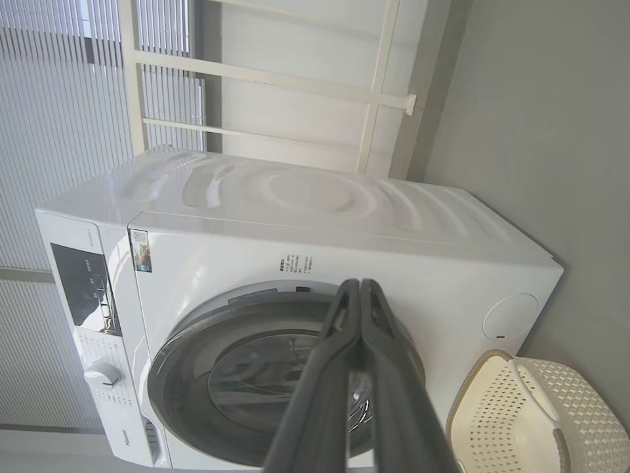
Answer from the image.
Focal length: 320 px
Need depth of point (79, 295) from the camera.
540 millimeters

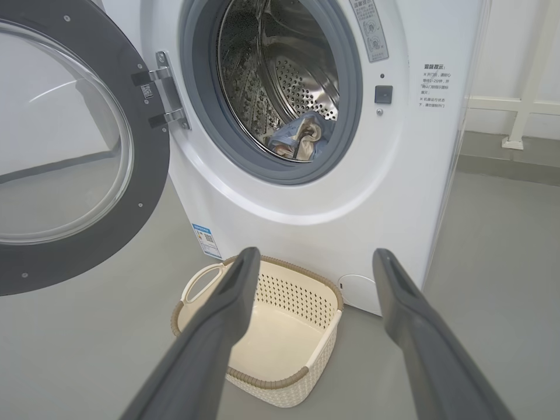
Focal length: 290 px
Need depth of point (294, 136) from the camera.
612 millimeters

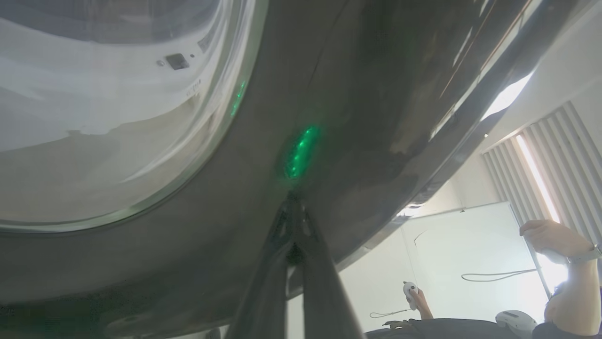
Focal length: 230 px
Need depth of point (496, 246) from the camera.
1389 millimeters

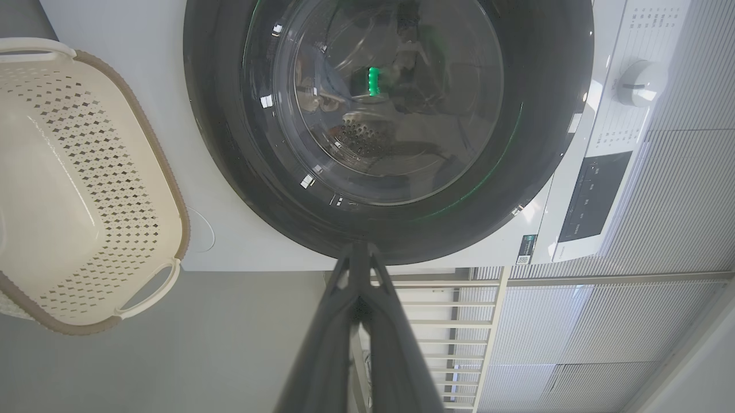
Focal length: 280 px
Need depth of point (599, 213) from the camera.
479 millimeters

